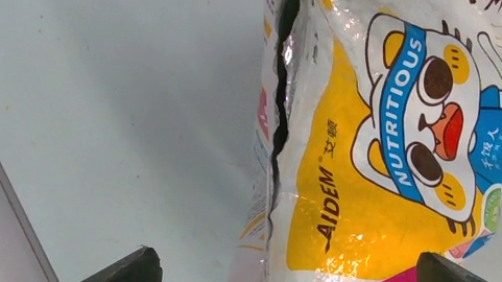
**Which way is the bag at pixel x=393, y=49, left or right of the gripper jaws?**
Relative to my fingers, the bag at pixel x=393, y=49 is on my right.

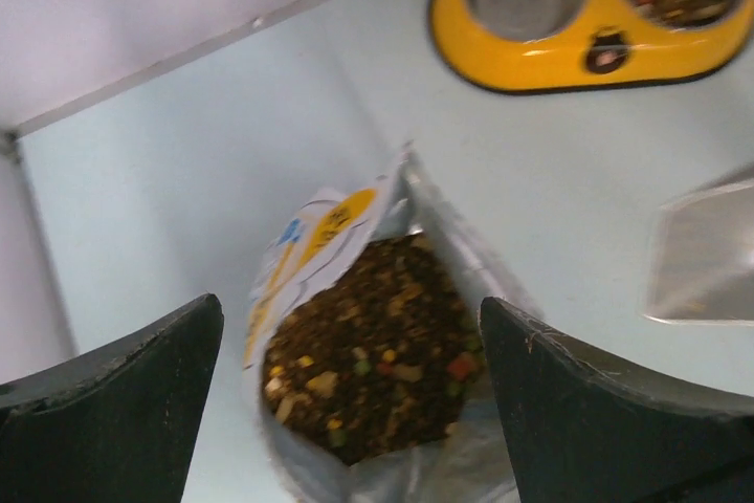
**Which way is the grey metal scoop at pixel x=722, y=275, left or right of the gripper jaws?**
Relative to my fingers, the grey metal scoop at pixel x=722, y=275 is on my right.

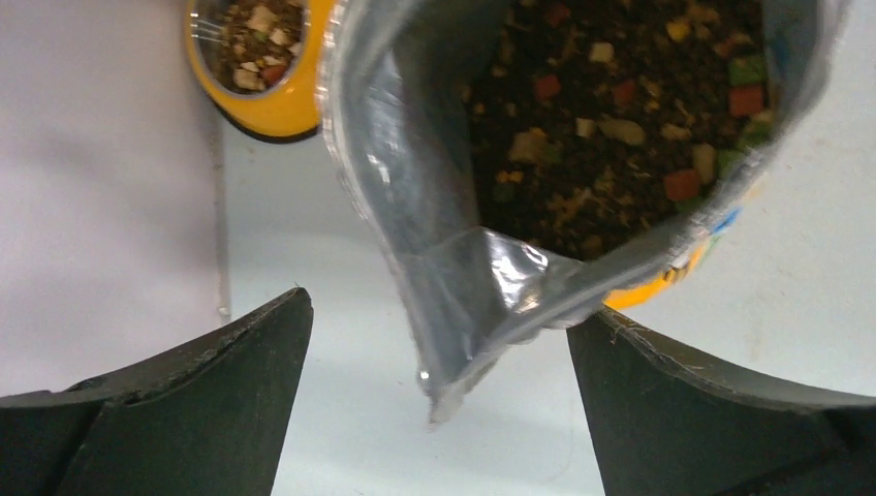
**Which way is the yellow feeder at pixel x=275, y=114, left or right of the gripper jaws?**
Relative to my fingers, the yellow feeder at pixel x=275, y=114 is on my left.

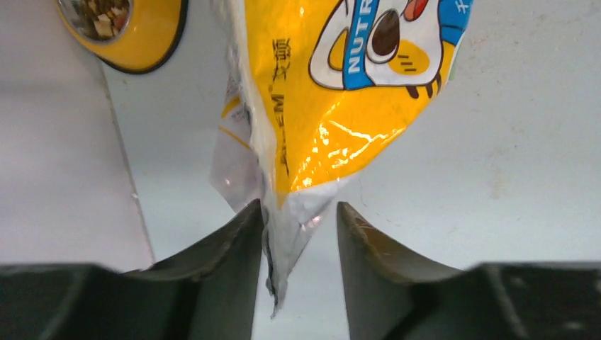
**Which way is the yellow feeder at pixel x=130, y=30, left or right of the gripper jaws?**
Relative to my fingers, the yellow feeder at pixel x=130, y=30 is on my left.

